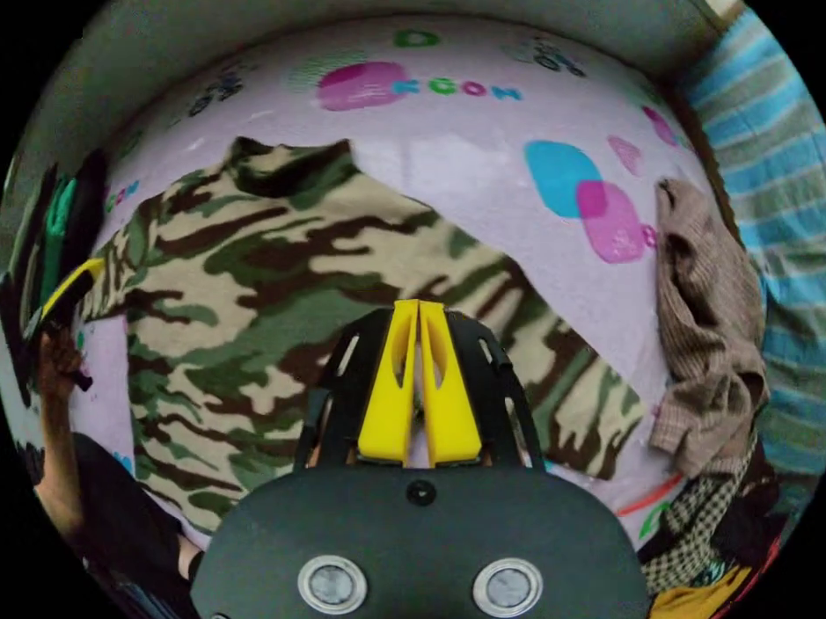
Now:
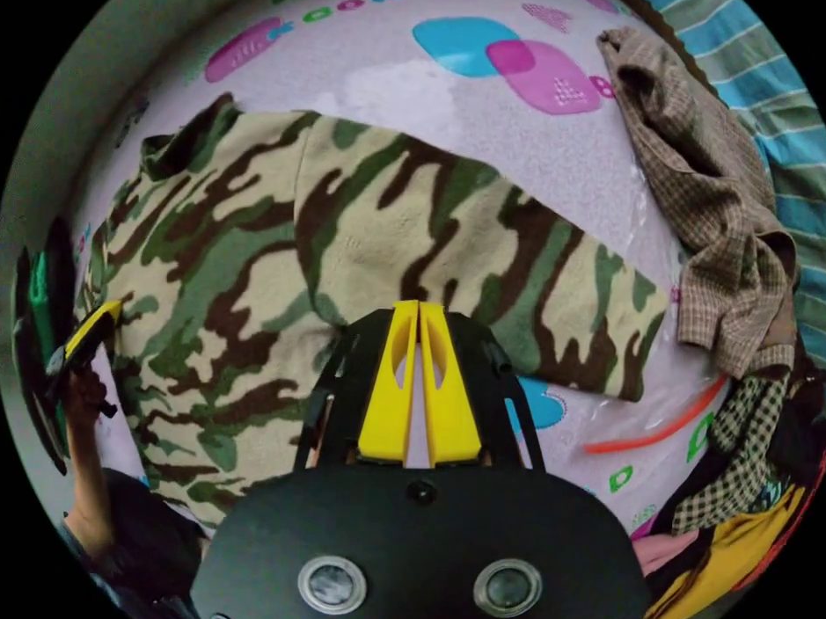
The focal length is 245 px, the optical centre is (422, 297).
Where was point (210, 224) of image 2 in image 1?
[305, 272]
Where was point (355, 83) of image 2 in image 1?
[467, 188]
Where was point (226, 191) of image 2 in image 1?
[330, 246]
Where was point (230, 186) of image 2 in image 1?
[335, 244]
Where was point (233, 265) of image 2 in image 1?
[327, 322]
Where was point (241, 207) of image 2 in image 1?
[344, 271]
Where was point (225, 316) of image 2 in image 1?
[308, 366]
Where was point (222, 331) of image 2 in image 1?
[301, 377]
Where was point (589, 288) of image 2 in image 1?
[593, 397]
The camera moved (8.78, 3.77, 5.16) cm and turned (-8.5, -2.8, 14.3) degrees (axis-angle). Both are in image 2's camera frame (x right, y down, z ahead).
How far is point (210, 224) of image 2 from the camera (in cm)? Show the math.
Match in image 1: (305, 272)
Lens distortion: too large to triangulate
Depth by eye ≈ 17.0 cm
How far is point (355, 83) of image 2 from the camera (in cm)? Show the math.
Match in image 1: (467, 188)
Lens distortion: too large to triangulate
Depth by eye ≈ 17.4 cm
